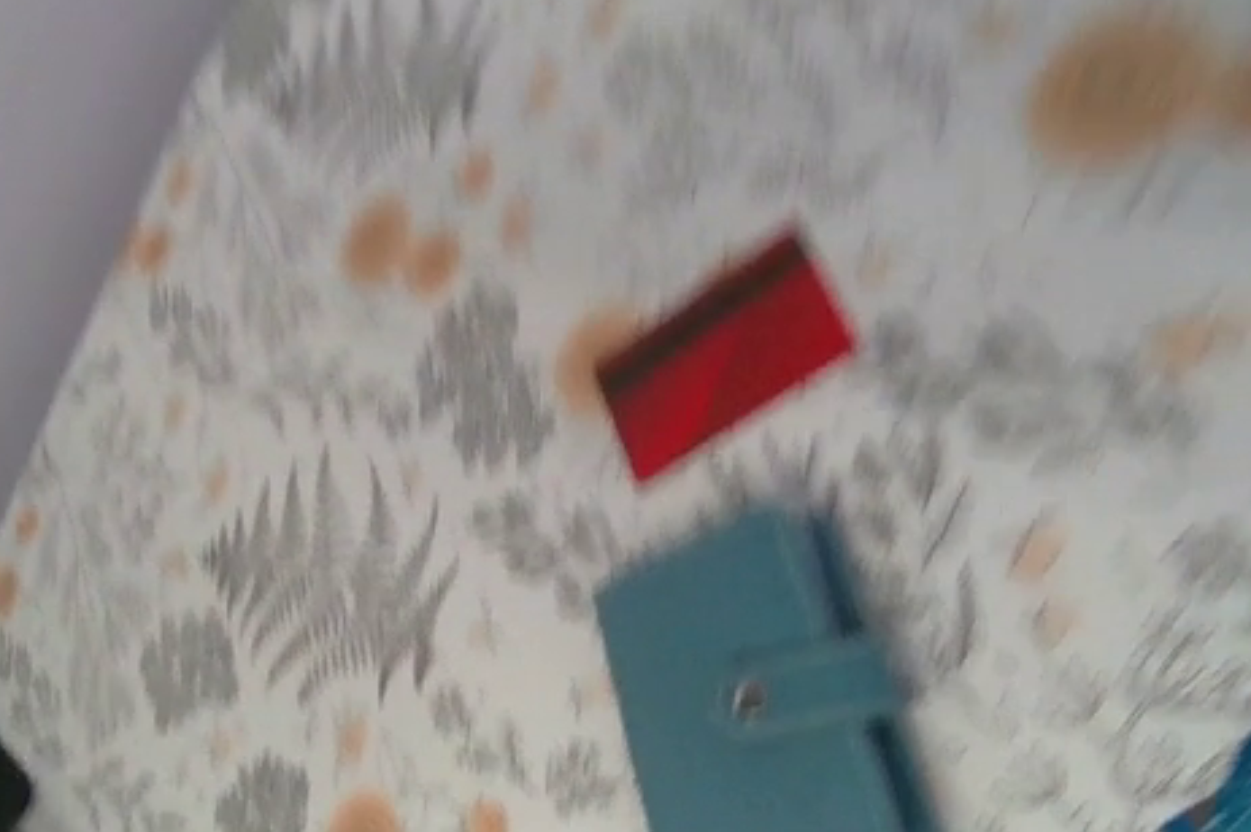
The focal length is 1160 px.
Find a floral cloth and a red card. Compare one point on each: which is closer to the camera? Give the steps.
Floral cloth: pixel (1182, 117), depth ≈ 29.9 cm
Red card: pixel (760, 333), depth ≈ 36.6 cm
Depths: 29.9 < 36.6
Closer to the camera: floral cloth
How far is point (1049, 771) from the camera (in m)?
0.28
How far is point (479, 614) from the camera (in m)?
0.41
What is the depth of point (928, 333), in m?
0.33
